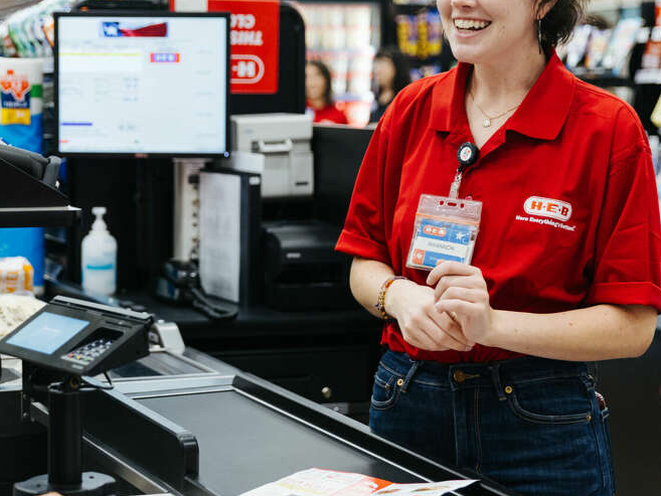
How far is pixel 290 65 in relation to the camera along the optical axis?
4393 mm

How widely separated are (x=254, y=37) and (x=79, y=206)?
887 mm

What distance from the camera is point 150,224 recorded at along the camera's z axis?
410 centimetres

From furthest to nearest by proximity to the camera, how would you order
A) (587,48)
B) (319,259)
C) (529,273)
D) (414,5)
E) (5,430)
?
(414,5), (587,48), (319,259), (5,430), (529,273)

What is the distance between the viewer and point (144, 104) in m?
3.81

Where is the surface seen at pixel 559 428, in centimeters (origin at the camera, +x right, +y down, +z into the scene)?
(39, 31, 206)

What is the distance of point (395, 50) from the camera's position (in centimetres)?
841

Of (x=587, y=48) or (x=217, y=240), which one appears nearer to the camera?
(x=217, y=240)

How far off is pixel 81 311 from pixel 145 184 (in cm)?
224

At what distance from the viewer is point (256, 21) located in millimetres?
4226

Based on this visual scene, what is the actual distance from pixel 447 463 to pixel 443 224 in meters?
0.43

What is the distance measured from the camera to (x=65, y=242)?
4.05 meters

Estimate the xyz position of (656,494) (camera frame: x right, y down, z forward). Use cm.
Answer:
(120, 91, 451)

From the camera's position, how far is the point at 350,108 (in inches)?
418

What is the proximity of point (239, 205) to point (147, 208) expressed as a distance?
488 millimetres

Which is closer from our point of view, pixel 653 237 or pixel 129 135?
pixel 653 237

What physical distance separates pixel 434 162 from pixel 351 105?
848 centimetres

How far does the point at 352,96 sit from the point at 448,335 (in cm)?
872

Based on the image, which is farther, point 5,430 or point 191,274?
point 191,274

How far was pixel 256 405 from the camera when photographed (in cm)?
255

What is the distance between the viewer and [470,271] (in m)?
1.95

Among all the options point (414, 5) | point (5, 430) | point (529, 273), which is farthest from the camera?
point (414, 5)

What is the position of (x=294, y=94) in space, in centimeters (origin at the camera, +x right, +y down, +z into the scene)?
(-14, -58, 441)
